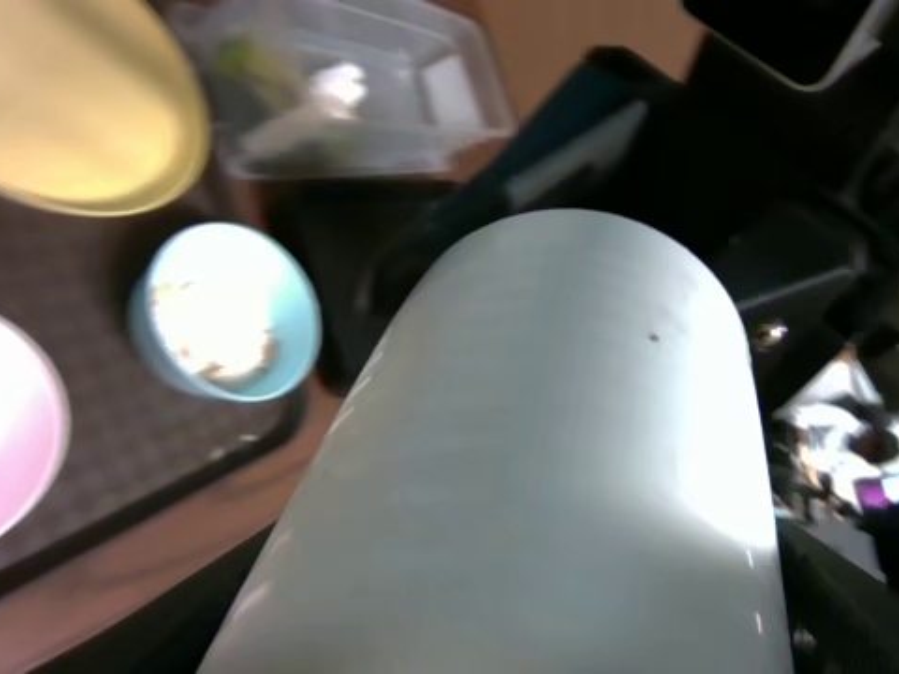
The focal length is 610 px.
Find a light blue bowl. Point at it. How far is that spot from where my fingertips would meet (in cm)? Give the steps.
Where the fingertips would meet: at (517, 553), depth ≈ 9.5 cm
Light blue bowl: at (216, 249), depth ≈ 41.1 cm
Forward = object depth − fingertip depth = 41.1 − 9.5 = 31.6 cm
Right of the fingertips ≈ -20.7 cm
Down from the fingertips ≈ -9.3 cm
Distance = √(forward² + right² + down²) = √(31.6² + (-20.7)² + (-9.3)²) = 38.9 cm
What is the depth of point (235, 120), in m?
0.47
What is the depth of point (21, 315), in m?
0.33
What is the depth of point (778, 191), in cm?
13.6
